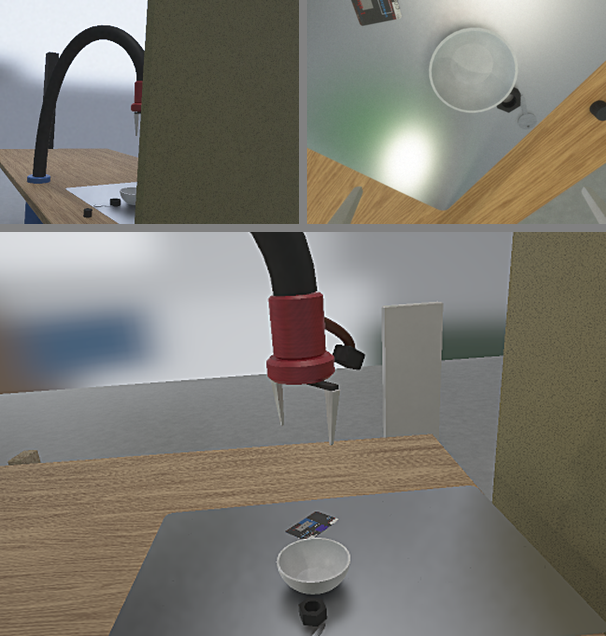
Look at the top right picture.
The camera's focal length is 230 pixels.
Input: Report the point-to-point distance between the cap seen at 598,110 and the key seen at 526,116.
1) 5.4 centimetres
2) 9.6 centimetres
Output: 2
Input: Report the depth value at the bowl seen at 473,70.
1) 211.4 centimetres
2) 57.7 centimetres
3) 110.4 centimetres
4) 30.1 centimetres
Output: 4
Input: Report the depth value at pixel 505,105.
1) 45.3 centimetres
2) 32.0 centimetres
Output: 2
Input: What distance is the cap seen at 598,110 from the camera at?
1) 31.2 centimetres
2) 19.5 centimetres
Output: 1
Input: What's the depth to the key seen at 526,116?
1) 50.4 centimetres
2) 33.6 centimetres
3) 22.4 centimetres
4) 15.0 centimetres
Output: 2
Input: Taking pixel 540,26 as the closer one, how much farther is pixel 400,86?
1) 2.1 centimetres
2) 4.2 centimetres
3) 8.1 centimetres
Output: 2
